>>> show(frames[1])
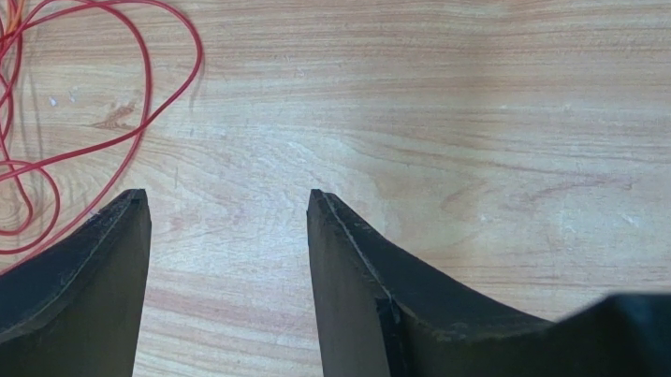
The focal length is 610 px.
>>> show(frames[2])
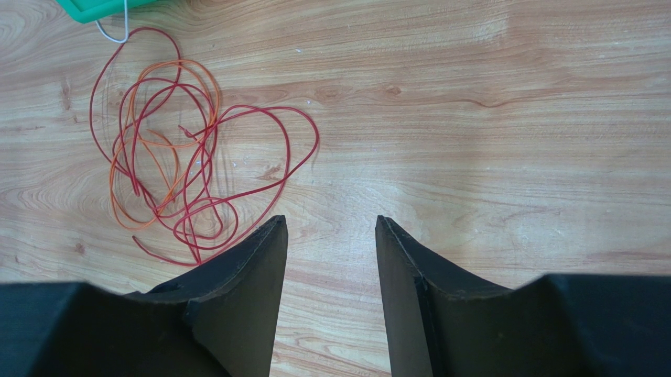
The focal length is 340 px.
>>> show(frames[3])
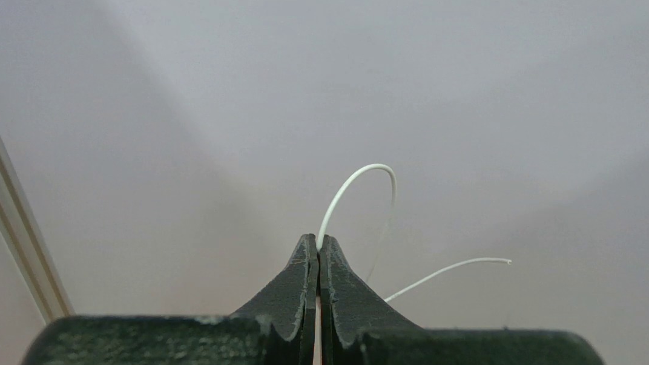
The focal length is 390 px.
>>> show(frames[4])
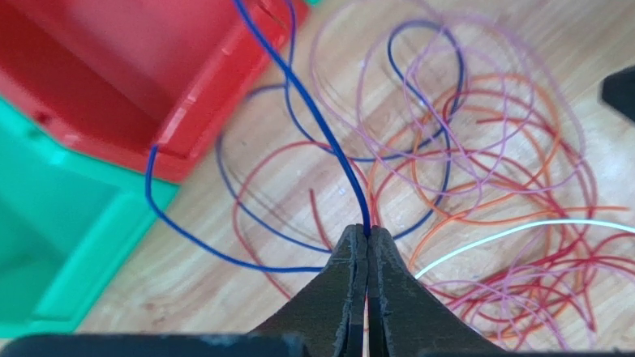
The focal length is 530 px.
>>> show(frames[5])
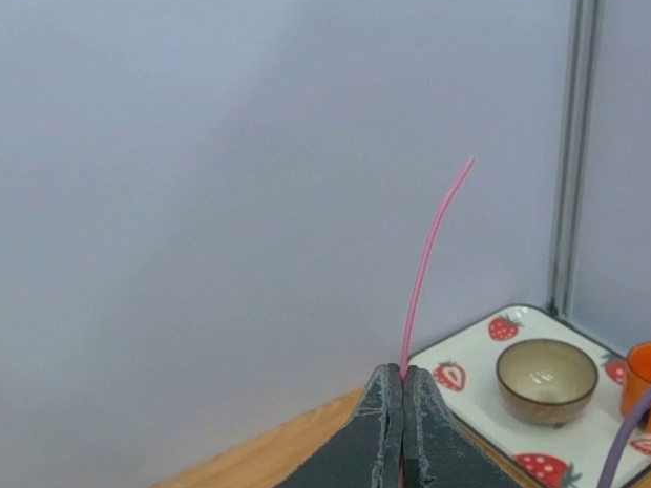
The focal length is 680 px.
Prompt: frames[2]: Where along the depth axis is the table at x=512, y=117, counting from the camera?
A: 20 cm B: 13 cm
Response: A

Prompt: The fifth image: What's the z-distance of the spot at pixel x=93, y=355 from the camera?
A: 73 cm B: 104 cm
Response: A

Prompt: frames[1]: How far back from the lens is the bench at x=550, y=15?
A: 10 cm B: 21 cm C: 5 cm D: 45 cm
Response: B

